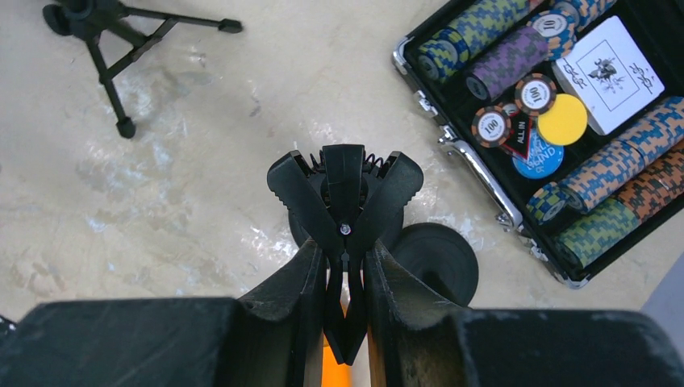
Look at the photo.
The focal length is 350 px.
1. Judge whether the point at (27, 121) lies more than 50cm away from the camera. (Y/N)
N
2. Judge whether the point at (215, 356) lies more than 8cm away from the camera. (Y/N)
N
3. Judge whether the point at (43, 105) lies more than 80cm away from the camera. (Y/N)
N
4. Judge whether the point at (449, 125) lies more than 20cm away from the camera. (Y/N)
Y
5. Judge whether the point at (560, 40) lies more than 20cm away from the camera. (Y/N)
Y
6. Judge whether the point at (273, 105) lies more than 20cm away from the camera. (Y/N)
Y
